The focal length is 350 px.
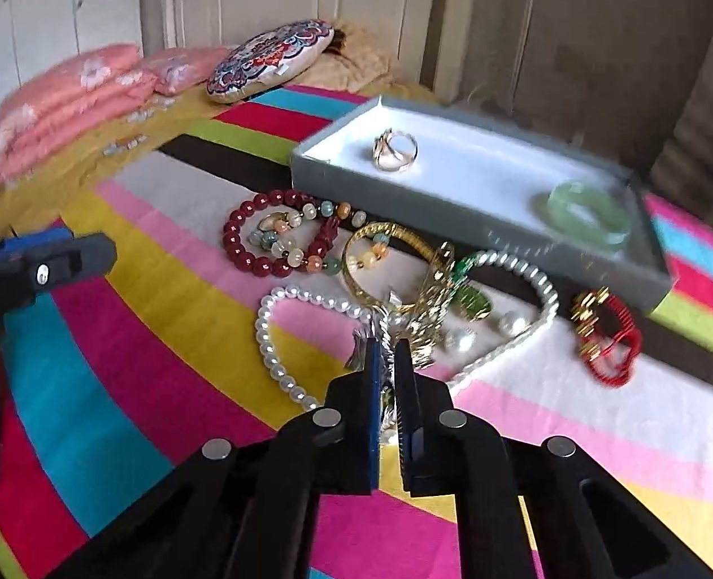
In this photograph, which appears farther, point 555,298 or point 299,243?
point 299,243

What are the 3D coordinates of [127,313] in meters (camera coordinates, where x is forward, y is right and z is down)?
(0.179, -0.139, 0.017)

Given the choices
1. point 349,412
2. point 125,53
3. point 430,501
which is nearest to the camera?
point 349,412

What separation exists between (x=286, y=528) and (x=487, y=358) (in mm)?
137

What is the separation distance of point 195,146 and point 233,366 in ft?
0.892

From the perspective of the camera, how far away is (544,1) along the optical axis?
1.951ft

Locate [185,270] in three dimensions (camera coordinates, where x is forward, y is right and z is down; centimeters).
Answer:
(20.3, -10.9, -1.1)

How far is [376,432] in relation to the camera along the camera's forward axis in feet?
0.272

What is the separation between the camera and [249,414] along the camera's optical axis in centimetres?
14.6

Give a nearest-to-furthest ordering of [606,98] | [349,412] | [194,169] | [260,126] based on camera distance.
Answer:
[349,412] < [194,169] < [260,126] < [606,98]

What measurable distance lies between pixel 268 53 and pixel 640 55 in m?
0.997

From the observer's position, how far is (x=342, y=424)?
8.1 centimetres

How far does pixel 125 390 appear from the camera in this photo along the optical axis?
0.147m

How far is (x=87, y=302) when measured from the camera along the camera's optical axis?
18.1cm

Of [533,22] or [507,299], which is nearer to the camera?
[507,299]

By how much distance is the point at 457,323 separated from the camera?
0.594 ft

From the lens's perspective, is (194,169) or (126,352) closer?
(126,352)

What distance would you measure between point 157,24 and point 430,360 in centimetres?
229.0

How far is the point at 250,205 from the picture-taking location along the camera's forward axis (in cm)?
23.5

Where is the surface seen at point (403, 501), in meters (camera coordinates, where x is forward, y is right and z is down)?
(0.122, 0.017, 0.087)

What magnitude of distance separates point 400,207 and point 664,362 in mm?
212

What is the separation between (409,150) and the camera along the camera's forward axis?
12.09 inches
